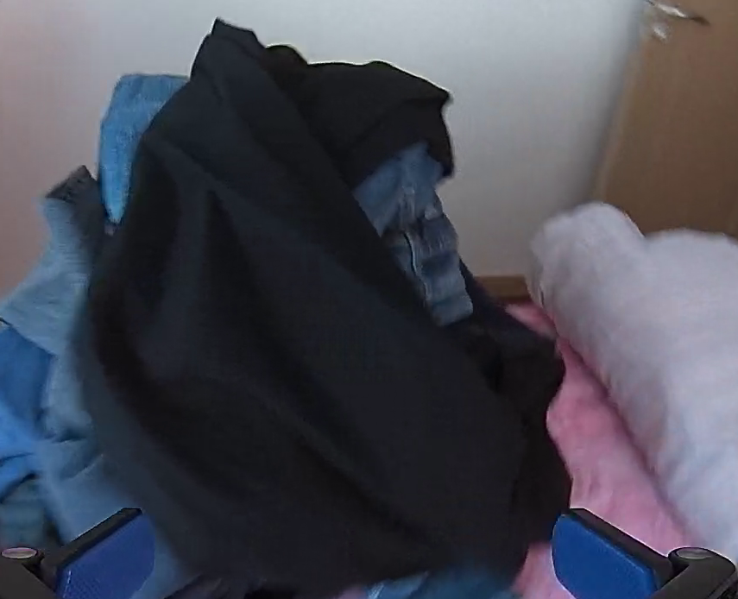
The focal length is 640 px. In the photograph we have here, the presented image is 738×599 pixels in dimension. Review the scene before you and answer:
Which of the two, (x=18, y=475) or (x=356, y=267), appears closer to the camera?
(x=356, y=267)

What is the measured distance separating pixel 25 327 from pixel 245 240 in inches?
7.85

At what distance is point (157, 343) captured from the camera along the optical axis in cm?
27.2

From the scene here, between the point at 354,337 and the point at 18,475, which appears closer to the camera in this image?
the point at 354,337

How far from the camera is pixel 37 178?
104.5cm

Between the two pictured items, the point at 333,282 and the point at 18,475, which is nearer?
the point at 333,282

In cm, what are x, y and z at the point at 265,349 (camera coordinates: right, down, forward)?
(-4.3, 2.1, 27.1)

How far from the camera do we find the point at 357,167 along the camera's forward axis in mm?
303

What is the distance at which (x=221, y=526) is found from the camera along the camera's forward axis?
0.902ft

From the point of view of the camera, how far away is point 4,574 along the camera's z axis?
73mm

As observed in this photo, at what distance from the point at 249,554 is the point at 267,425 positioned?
0.063 metres

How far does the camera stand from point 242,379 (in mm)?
269

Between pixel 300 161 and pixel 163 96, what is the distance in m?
0.111

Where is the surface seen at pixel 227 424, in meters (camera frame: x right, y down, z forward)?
(-0.062, 0.054, 0.277)

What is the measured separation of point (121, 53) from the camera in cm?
98.7

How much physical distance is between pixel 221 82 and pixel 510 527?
0.845ft

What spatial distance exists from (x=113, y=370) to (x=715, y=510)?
446 millimetres

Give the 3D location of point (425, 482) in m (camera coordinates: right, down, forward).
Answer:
(0.026, 0.081, 0.283)

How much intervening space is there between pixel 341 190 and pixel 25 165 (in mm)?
977

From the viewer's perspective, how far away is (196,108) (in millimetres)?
285

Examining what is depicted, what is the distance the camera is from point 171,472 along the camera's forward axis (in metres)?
0.267
